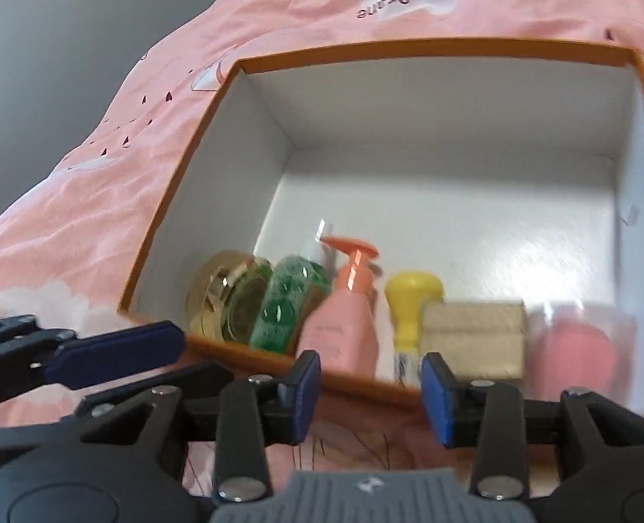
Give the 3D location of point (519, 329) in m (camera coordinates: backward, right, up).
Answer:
(-0.213, 0.103, -0.036)

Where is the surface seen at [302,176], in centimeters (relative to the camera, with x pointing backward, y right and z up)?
(-39.2, -1.8, 7.6)

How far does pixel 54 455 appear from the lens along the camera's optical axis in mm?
60

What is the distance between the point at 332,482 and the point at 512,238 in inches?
10.88

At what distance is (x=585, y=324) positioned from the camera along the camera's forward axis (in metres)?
0.21

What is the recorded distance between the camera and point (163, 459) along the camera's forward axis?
0.227 feet

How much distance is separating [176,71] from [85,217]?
1.184ft

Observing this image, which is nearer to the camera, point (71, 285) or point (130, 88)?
point (71, 285)

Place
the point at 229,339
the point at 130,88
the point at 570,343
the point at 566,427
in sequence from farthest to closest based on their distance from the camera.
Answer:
the point at 130,88 > the point at 229,339 > the point at 570,343 > the point at 566,427

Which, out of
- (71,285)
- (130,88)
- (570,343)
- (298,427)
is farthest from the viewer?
(130,88)

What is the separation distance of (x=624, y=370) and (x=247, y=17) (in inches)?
26.12

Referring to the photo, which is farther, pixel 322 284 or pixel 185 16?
pixel 185 16

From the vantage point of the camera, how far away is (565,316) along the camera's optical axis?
0.702ft

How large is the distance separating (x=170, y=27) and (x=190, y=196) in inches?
62.84

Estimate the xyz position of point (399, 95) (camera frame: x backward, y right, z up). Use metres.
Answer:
(-0.310, 0.056, 0.125)

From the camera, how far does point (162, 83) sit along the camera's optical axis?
0.61 m

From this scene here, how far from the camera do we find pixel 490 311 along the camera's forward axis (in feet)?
0.73

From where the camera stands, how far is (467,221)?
12.34 inches

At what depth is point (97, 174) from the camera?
389mm

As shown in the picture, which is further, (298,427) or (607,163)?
(607,163)

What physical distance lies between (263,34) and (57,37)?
1057 mm

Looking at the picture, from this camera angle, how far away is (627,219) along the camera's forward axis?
232 millimetres

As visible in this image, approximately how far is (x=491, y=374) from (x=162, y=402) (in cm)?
17.2
